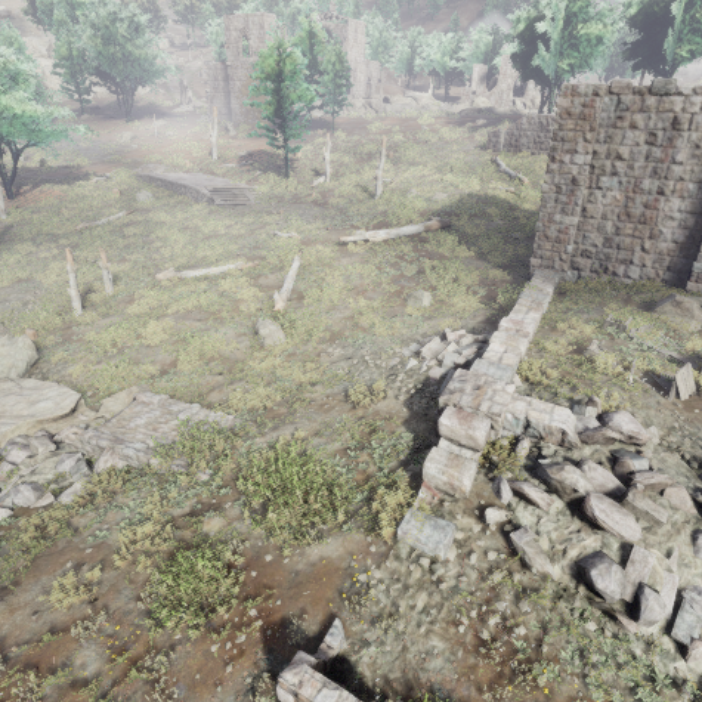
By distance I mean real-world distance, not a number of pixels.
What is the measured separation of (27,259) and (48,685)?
23.6 m

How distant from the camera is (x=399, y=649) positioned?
22.1 ft

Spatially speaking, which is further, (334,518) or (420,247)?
(420,247)

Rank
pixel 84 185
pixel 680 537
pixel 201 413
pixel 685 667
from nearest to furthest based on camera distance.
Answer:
pixel 685 667, pixel 680 537, pixel 201 413, pixel 84 185

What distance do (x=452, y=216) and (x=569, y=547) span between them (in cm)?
1843

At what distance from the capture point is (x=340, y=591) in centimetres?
739

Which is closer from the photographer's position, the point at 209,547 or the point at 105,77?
the point at 209,547

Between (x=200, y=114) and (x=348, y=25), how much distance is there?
2439 centimetres

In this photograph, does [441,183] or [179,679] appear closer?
[179,679]

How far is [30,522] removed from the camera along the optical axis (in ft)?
30.7

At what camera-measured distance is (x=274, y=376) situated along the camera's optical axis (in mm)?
13591

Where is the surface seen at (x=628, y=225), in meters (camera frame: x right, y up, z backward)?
(9.34, 4.22, -15.05)

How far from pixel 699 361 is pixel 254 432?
10976 mm

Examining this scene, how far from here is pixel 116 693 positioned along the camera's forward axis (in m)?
6.56

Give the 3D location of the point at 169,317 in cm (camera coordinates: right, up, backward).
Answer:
(-618, 121, -1673)

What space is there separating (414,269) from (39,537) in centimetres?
1431

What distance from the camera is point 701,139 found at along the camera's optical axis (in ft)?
43.1

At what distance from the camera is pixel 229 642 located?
22.7 feet

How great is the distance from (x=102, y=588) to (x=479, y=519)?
6.08 meters

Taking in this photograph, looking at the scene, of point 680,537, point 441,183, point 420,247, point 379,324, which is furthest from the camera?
point 441,183

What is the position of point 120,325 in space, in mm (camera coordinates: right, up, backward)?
(-7785, 895, -16720)

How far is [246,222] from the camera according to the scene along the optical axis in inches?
1098

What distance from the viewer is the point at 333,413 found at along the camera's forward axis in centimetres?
1116
